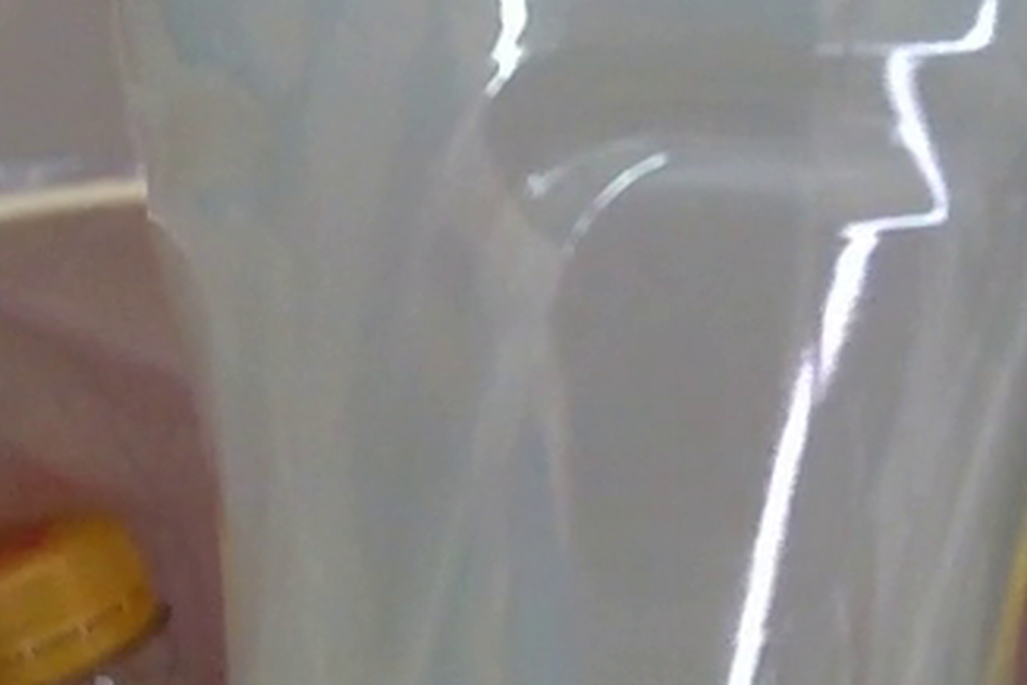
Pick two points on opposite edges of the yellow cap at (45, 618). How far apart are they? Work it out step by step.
Physical size ≈ 2.2 cm
Opposite edges: (9, 534), (70, 675)
Size in the image = √((70 - 9)² + (675 - 534)²) = 154 px
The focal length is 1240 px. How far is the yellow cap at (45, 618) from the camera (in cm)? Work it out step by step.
Distance = focal length × physical size / size in the image = 1240 × 2.2 / 154 = 17.7 cm
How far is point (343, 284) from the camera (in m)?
0.061
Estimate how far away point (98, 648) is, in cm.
17.8
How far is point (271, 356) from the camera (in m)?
0.063
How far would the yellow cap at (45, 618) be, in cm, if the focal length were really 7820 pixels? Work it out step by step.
Distance = focal length × physical size / size in the image = 7820 × 2.2 / 154 = 111.7 cm
